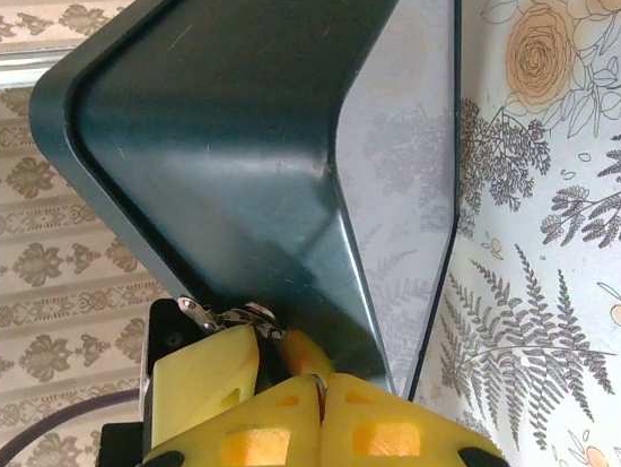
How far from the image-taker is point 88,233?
698 mm

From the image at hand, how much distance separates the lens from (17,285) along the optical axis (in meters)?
0.67

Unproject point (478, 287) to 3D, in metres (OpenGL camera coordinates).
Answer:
(0.094, -0.030, -0.245)

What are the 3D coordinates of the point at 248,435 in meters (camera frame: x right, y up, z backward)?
(-0.010, -0.033, -0.071)

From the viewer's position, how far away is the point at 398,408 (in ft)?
0.24

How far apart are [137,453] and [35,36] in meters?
0.73

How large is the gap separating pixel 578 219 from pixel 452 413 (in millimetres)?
190

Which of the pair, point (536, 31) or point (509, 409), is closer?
point (536, 31)

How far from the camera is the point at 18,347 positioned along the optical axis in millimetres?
652

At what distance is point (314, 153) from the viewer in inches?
3.26

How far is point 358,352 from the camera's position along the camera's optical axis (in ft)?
0.41

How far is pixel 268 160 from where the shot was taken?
84 millimetres

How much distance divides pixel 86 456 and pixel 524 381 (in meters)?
0.65

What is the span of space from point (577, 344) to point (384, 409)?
5.57 inches

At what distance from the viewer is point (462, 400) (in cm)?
28.6

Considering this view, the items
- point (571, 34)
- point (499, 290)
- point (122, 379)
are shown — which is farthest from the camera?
point (122, 379)

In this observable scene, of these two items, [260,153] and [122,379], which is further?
[122,379]
